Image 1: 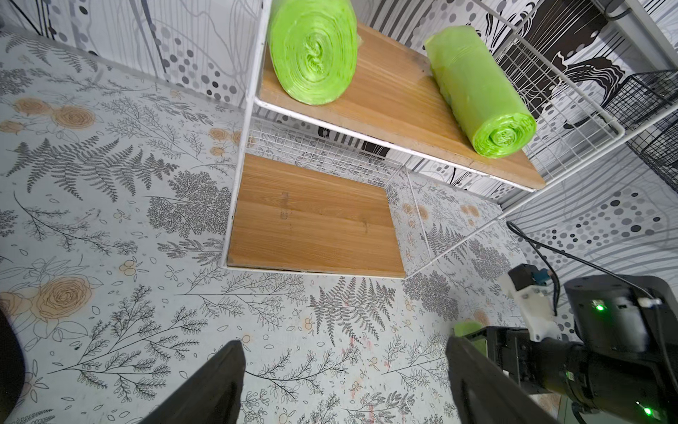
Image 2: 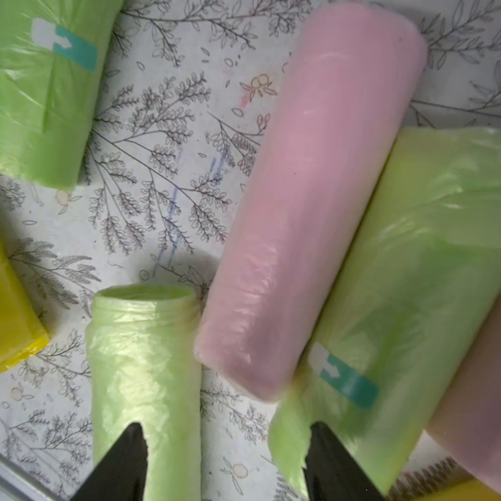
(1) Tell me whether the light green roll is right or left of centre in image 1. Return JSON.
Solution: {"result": "right"}
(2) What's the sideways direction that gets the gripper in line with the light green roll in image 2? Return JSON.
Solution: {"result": "left"}
